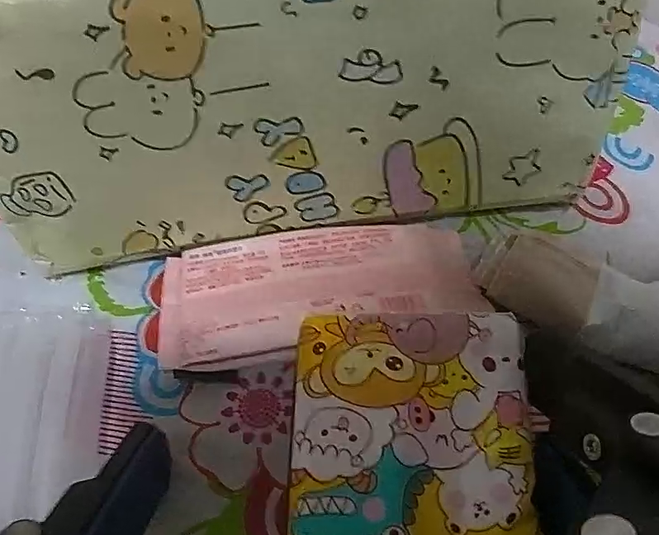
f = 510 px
- which one is more distant the cartoon-print storage box @ (288, 80) or the pink wipes pack @ (288, 286)
- The pink wipes pack
- Give me the range from the camera to pixel (652, 229).
- 17.2cm
- For this image, determine the depth of the cartoon tissue pack @ (412, 468).
- 9.1cm
- Taking depth into account, what's the distance between the pink wipes pack @ (288, 286) and the cartoon-print storage box @ (288, 80)?
- 5.6cm
- Tell me the depth offset from pixel (650, 456) to pixel (571, 426).
- 2.2cm
- Guess how far pixel (7, 147) is from the lens.
- 10.8cm
- does pixel (83, 286) sit closer to the lens than pixel (446, 69) does
Reply YES or NO.
- NO
